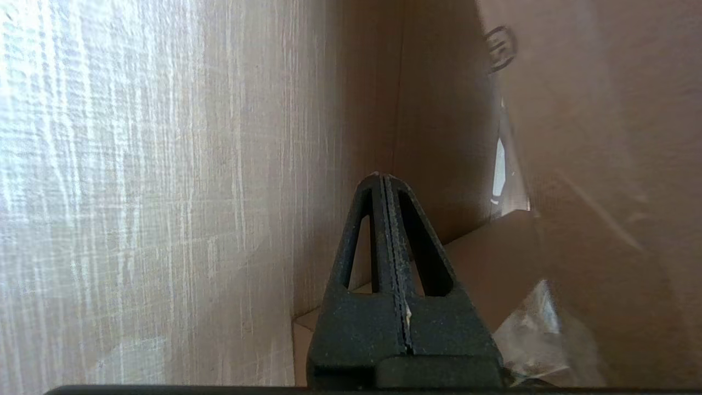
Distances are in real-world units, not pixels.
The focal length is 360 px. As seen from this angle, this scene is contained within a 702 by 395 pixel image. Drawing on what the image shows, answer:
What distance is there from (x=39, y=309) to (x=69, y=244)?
2.0 centimetres

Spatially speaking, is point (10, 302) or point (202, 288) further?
point (202, 288)

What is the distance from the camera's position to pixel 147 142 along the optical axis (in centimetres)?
12.3

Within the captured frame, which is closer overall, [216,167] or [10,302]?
[10,302]

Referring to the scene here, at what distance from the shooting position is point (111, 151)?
0.378ft

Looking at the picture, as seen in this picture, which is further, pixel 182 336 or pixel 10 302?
pixel 182 336

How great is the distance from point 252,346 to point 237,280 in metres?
0.035

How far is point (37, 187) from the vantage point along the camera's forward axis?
10.2cm

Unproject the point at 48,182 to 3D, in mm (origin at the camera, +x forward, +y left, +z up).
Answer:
(104, 90, 6)

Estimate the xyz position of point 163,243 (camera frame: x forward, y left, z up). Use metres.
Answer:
(0.131, 0.070, -0.016)

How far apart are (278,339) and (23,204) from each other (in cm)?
11.8

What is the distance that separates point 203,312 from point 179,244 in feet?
0.104

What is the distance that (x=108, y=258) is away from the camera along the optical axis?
118 millimetres

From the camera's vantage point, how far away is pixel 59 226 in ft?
0.351

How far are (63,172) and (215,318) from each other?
0.260ft

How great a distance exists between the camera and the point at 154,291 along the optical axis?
131mm

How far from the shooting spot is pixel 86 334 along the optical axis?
4.49 inches

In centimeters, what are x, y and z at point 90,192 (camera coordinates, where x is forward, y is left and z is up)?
(11.2, 8.3, 0.3)

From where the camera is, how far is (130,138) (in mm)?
119

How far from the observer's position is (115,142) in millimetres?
116

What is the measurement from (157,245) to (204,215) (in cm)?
2.0
